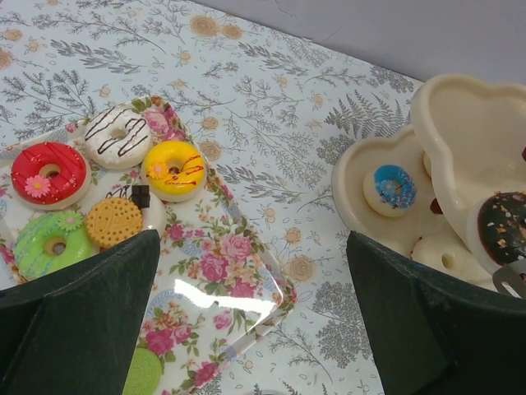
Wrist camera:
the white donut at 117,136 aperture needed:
0.066 m
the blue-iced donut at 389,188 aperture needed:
0.065 m
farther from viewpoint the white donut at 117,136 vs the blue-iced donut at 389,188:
The blue-iced donut
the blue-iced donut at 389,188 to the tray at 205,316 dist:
0.262 m
